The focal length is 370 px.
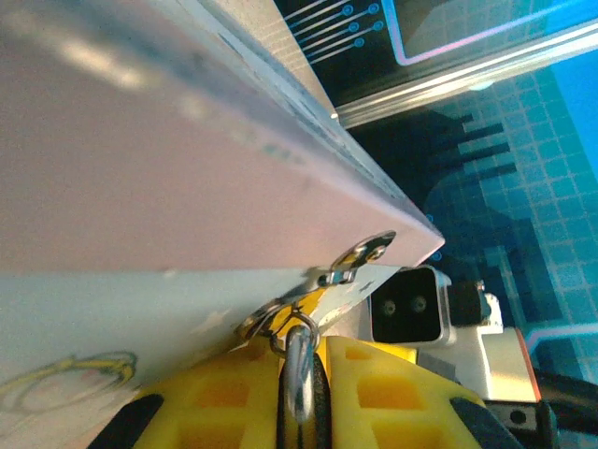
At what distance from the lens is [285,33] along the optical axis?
20.82 inches

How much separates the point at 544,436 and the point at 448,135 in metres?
0.677

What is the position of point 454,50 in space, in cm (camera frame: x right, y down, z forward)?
(29.6, -32.9, 68.6)

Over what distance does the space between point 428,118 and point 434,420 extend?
0.782 m

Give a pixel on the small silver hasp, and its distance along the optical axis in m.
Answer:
[360, 255], 0.075 m

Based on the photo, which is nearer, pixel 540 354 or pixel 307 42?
pixel 540 354

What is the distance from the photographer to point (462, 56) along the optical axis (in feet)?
2.296

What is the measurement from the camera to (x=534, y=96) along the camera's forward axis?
680mm

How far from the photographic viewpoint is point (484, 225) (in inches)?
25.79

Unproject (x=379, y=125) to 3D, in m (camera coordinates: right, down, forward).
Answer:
(0.177, -0.215, 0.797)

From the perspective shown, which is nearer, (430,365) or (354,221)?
(354,221)

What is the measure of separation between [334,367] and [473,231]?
66.3cm

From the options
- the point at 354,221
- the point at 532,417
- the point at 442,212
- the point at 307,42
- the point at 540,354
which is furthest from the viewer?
the point at 442,212

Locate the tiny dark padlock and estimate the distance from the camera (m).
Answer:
[297, 387], 0.060 m

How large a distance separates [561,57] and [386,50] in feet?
1.081

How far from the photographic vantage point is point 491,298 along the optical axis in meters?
0.206

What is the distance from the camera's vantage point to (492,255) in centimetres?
63.6

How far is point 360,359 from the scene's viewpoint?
7.7cm

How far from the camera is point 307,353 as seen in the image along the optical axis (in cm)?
6.8
